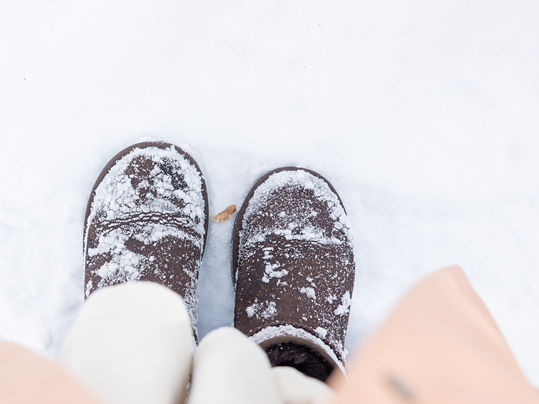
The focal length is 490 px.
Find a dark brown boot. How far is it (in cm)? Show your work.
Pixel: (295, 271)
Endpoints: (285, 168), (303, 372)
Span in the image = √((303 - 285)² + (372 - 168)²) = 205 px
Physical span ≈ 18.5 cm
Depth = focal length · physical span / span in the image = 490 · 18.5 / 205 = 44.2 cm
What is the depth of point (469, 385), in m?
0.171
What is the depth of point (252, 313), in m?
0.433
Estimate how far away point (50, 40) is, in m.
0.426
